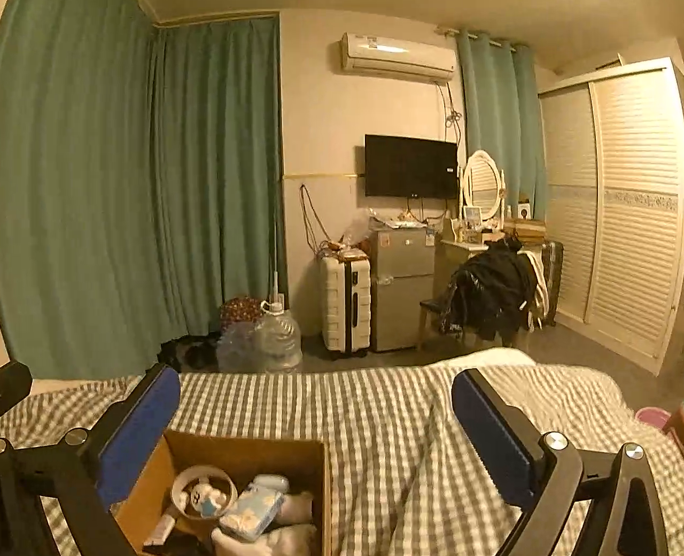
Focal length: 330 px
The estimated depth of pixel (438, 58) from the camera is 2.02 m.
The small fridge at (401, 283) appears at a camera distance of 2.07 m.
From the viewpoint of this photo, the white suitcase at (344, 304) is 1.99 m away.
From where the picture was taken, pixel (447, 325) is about 1.41 m away.
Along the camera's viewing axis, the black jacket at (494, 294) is 1.33 m out.
